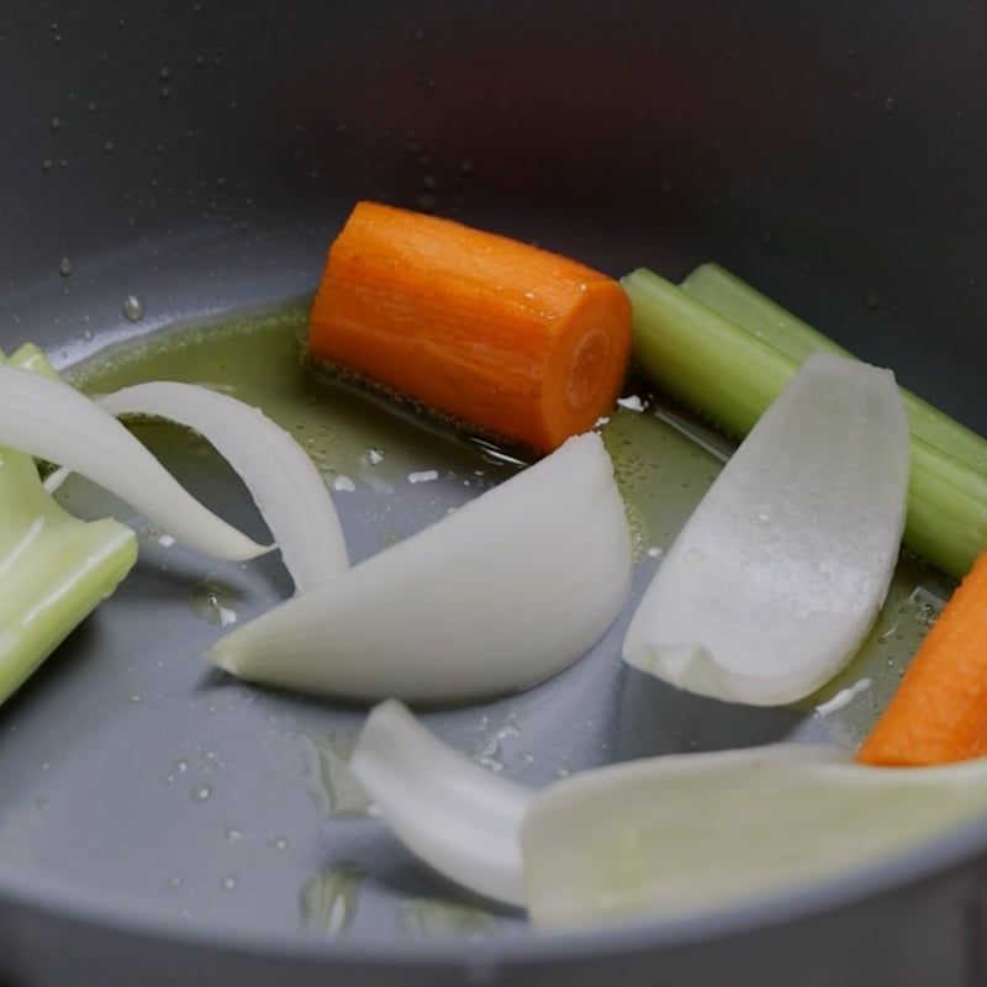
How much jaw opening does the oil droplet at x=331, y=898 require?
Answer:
0.3in
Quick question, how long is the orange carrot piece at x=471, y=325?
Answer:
2.1in
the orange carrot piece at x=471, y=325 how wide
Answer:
1.2in
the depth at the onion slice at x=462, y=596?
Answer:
13.4in
